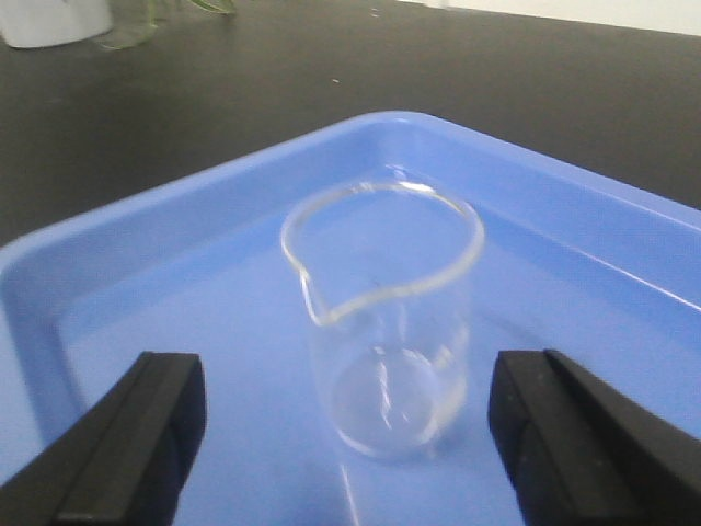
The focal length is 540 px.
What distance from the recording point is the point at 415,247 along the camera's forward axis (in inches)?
10.69

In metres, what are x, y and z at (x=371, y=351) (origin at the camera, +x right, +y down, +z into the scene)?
(0.008, 0.042, 0.216)

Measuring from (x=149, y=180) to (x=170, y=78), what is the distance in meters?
0.24

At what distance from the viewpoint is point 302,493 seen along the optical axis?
169mm

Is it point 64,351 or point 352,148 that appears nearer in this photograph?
point 64,351

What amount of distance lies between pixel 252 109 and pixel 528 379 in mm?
405

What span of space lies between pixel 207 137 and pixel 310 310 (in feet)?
0.75

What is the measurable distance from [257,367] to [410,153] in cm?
16.9

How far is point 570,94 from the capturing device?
43.3 cm

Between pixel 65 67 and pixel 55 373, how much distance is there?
520mm

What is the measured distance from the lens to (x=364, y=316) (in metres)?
0.23

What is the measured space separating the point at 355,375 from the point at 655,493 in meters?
0.14

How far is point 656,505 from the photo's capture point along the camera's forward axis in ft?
0.23

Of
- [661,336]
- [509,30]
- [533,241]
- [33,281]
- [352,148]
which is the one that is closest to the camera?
[661,336]

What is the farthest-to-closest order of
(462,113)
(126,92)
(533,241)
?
(126,92), (462,113), (533,241)

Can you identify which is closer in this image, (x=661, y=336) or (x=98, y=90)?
(x=661, y=336)

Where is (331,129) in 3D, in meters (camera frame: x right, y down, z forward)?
(-0.012, -0.069, 0.323)

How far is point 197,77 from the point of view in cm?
55.0

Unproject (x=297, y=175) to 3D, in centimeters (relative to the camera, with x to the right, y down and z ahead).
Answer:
(-3.0, -4.0, 30.7)

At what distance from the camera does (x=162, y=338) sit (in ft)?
0.75

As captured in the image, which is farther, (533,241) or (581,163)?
(581,163)

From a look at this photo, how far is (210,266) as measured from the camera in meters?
0.27

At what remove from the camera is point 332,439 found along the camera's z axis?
18.4 centimetres
